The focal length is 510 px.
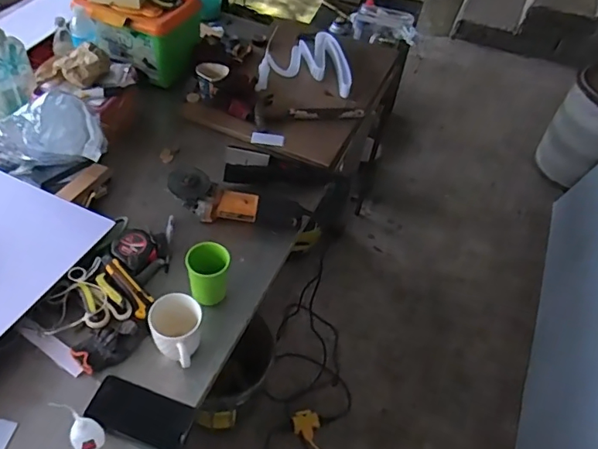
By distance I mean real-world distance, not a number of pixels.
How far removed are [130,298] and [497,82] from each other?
7.322 feet

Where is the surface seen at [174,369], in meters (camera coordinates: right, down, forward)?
(-0.212, 0.247, 0.855)

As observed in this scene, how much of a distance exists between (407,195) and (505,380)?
2.722ft

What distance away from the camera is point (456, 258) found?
1984 millimetres

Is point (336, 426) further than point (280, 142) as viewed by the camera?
Yes

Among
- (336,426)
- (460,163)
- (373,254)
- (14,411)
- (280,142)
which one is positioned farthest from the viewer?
(460,163)

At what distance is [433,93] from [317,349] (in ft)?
5.515

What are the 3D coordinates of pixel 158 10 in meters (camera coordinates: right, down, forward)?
(-0.362, -0.549, 1.285)

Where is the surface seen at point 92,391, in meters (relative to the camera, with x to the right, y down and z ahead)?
(-0.334, 0.269, 0.802)

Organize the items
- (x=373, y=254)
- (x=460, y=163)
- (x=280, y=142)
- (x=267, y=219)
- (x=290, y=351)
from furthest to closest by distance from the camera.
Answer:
(x=460, y=163)
(x=373, y=254)
(x=290, y=351)
(x=280, y=142)
(x=267, y=219)

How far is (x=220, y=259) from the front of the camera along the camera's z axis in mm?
894

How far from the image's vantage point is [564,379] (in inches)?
58.95

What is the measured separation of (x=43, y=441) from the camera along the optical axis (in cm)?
75.2

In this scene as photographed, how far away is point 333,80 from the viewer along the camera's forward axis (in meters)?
1.415

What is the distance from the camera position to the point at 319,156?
1.217m

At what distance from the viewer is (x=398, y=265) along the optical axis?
1928 millimetres

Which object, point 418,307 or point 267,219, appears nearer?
point 267,219

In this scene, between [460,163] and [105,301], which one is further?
[460,163]

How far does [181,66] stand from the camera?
135.7 cm

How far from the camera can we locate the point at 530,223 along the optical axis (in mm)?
2131

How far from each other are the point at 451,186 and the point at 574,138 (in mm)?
512

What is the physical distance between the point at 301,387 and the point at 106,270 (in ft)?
2.922

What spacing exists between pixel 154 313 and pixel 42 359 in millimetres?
214
